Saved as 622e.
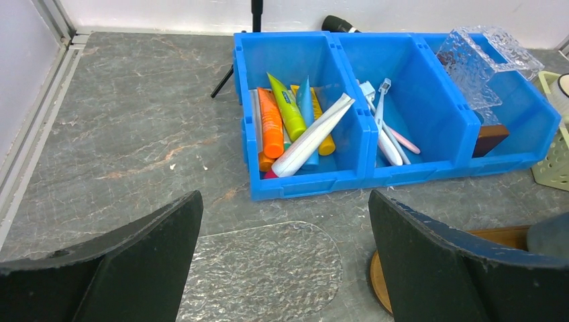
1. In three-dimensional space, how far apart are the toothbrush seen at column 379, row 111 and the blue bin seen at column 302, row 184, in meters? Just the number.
0.201
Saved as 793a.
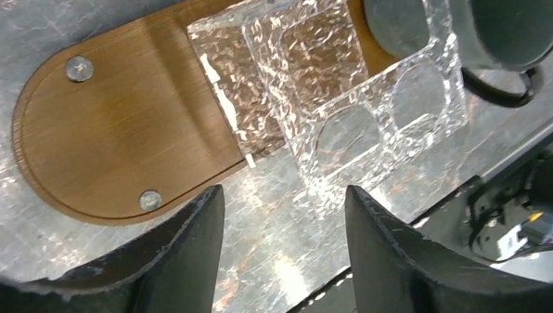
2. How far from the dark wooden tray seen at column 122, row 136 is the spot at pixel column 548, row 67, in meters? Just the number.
0.424
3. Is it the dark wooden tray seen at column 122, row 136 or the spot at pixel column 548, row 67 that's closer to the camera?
dark wooden tray seen at column 122, row 136
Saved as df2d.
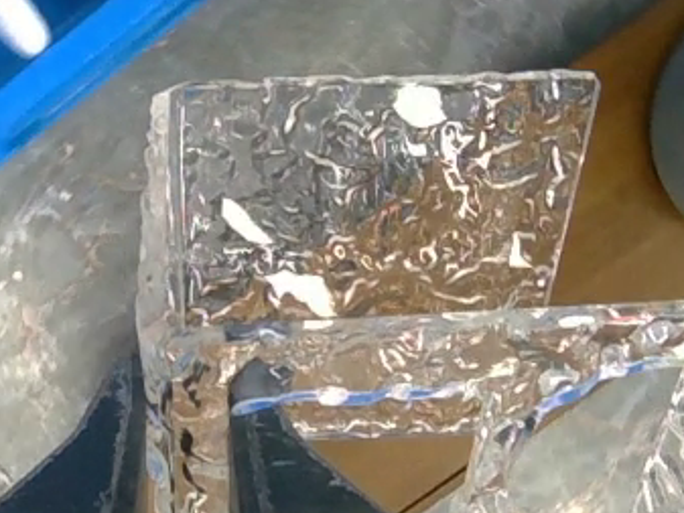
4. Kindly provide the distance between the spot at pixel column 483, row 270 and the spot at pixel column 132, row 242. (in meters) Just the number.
0.138
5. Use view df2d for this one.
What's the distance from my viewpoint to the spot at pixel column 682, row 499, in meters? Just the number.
0.163
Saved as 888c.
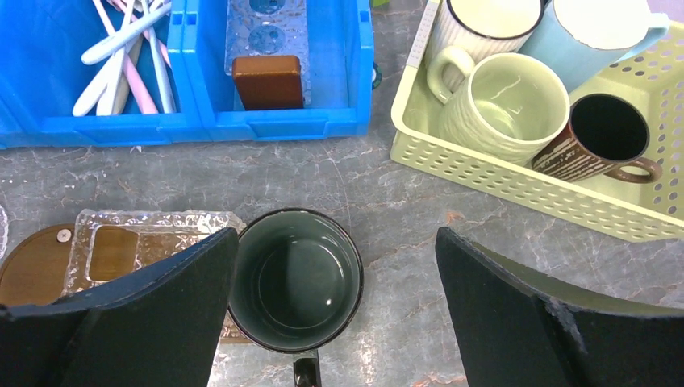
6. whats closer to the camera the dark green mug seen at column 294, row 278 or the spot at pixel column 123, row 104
dark green mug seen at column 294, row 278
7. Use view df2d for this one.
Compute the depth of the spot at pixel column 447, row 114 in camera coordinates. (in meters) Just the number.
0.180
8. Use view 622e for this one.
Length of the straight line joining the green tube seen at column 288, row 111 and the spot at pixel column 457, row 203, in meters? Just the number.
0.298
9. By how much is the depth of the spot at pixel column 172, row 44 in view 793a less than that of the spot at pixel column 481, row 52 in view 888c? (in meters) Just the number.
0.106
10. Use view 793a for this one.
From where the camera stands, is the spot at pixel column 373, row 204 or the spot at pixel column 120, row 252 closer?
spot at pixel column 120, row 252
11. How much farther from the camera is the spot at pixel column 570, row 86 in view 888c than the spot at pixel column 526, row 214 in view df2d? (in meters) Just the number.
0.146
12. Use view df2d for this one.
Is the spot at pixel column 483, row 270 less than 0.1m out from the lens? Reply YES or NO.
NO.
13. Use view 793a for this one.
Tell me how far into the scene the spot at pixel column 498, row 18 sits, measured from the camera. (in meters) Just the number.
0.248
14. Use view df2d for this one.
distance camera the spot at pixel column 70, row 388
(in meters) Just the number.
0.294
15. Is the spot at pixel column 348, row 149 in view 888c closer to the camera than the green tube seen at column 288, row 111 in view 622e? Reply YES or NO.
YES.
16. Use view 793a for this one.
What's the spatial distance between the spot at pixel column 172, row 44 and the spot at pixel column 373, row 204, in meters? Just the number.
0.145
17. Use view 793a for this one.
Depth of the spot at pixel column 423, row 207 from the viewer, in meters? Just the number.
0.372
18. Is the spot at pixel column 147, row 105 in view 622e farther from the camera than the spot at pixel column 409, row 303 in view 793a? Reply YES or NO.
YES.
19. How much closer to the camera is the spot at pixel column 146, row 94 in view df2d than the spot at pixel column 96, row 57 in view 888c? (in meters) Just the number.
0.043
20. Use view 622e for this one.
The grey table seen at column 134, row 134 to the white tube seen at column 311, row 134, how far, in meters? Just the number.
0.277
